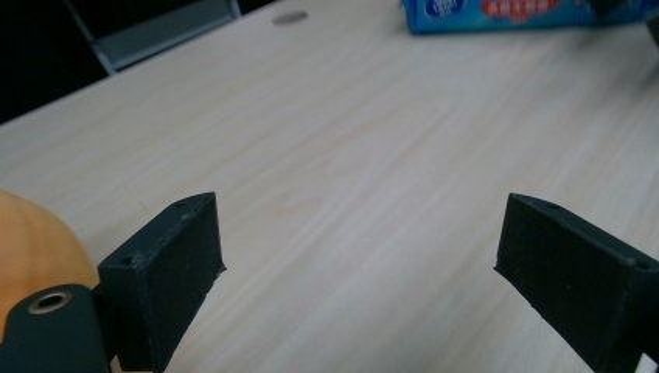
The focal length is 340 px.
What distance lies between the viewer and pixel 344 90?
0.29 m

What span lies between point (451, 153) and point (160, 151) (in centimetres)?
22.0

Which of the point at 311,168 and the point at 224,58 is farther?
the point at 224,58

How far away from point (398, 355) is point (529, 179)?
4.74 inches

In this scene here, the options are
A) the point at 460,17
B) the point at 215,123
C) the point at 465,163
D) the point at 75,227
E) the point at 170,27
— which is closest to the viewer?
the point at 465,163

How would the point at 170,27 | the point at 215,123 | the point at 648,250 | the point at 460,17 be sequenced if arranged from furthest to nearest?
the point at 170,27
the point at 460,17
the point at 215,123
the point at 648,250

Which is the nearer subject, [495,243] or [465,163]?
[495,243]

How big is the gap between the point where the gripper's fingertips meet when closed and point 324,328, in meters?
0.06

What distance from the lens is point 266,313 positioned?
0.15 m

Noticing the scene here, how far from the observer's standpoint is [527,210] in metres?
0.09

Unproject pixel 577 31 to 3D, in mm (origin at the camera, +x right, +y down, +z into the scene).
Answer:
(216, -135, 291)

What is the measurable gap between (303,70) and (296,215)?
0.19 metres

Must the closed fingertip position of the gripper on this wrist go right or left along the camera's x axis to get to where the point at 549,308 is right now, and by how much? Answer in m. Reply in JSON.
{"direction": "right", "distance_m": 0.043}

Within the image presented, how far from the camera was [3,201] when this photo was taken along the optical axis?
0.392ft

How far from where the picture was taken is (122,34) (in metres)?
1.69

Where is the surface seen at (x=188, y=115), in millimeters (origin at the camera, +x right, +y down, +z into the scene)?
(-128, -64, 305)

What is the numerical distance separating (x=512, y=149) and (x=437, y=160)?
4.5 cm

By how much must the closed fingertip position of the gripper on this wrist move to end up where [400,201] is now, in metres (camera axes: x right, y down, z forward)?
(0.030, 0.001, 0.076)

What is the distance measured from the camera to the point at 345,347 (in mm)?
138

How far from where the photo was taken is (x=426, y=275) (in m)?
0.15

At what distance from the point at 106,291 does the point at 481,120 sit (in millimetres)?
229

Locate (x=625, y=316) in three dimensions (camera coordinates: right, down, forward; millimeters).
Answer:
(55, 24, 62)

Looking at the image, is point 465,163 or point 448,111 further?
point 448,111

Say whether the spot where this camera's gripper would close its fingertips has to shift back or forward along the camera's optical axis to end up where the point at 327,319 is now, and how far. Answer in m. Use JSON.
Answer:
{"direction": "forward", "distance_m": 0.035}

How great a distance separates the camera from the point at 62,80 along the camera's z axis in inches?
57.63

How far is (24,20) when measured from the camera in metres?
1.30

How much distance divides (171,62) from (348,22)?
0.22 meters
